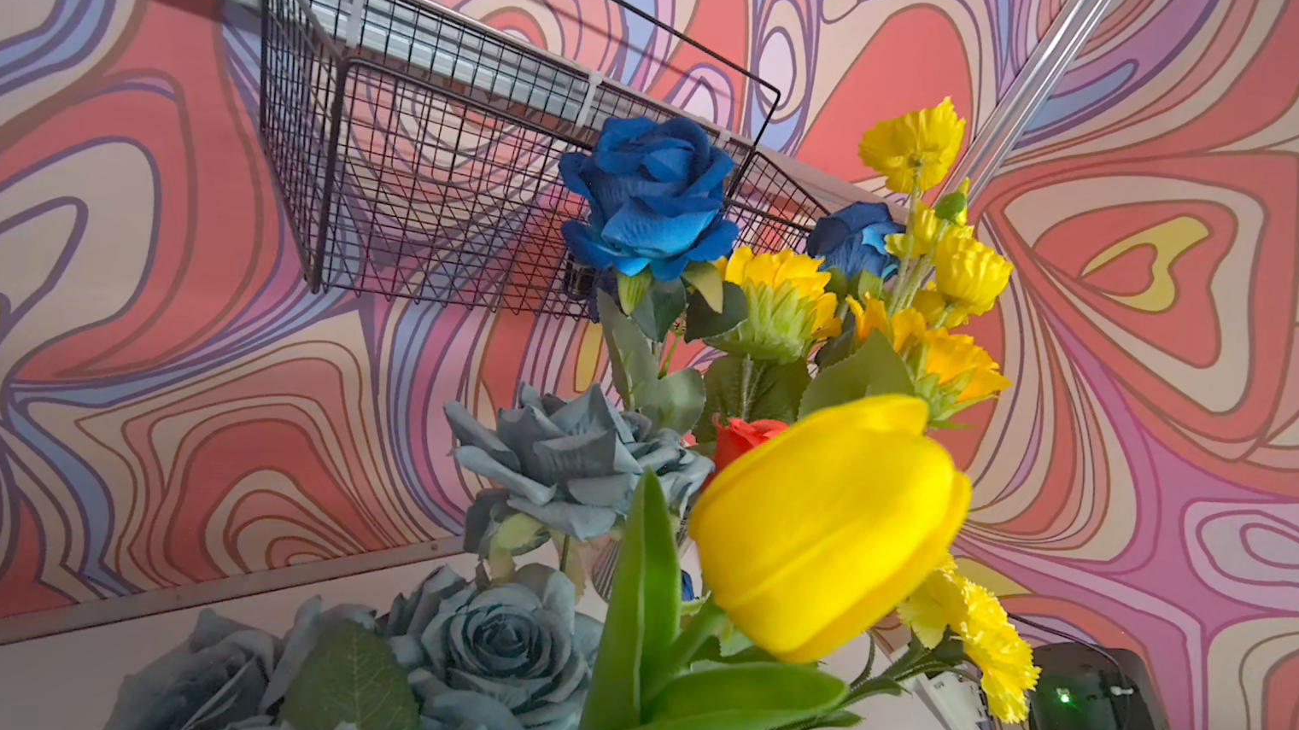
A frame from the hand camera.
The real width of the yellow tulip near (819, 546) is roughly 0.041 m.
